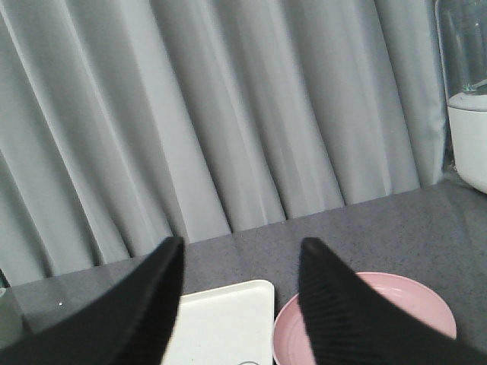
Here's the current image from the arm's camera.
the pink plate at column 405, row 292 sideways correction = Right 20 cm
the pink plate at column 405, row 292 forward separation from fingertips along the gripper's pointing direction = 28 cm
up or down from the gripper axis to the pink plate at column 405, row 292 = Down
